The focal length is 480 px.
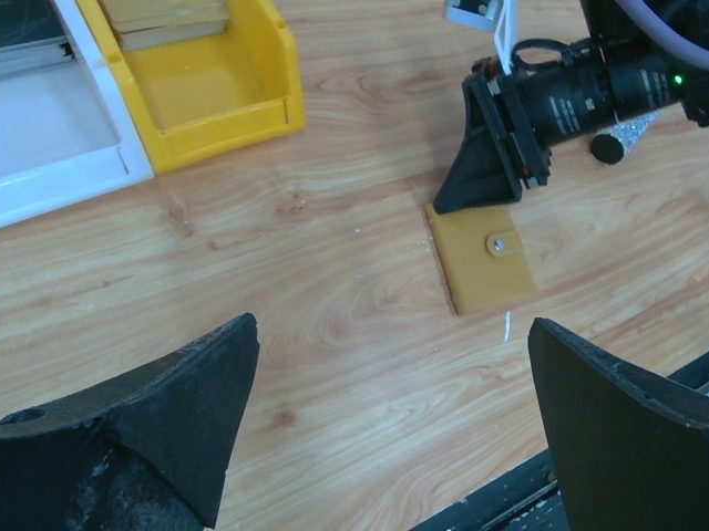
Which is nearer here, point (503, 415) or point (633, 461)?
point (633, 461)

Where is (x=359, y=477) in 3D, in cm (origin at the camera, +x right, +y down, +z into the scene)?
(0.4, 16.1, 36.1)

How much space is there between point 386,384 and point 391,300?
69mm

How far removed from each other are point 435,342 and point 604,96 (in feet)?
0.744

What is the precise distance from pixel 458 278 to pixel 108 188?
273mm

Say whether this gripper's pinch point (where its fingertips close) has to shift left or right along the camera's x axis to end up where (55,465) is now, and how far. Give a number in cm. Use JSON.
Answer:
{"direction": "left", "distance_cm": 5.0}

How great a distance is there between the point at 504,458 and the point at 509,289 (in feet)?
0.476

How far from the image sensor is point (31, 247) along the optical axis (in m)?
0.347

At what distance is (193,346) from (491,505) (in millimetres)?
357

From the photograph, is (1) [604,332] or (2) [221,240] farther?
(1) [604,332]

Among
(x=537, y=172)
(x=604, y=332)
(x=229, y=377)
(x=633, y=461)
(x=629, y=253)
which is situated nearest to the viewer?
(x=633, y=461)

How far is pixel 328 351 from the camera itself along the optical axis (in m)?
0.380

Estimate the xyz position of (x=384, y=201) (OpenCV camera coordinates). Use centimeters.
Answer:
(2.8, -5.6, 42.5)

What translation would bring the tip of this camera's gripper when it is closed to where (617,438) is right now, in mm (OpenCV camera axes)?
(38, 14, -62)

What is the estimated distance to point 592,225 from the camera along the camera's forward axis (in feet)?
1.576

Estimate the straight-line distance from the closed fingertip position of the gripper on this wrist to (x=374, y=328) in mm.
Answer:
247

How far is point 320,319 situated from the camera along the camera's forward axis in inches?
15.13

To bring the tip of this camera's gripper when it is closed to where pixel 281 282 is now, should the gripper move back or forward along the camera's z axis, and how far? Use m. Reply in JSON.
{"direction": "forward", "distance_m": 0.235}

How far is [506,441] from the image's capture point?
0.398 metres

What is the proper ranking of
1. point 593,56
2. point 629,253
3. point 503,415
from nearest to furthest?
point 593,56, point 503,415, point 629,253

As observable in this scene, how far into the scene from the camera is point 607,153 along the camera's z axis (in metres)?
0.489

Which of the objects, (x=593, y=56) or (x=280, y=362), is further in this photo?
(x=280, y=362)

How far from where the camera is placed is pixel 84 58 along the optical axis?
308mm

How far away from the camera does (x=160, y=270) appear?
0.364 meters

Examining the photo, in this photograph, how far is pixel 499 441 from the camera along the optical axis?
39.6cm

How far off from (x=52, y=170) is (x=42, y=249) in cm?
6.3

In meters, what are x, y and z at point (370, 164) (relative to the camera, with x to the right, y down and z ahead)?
(0.015, -0.091, 0.431)
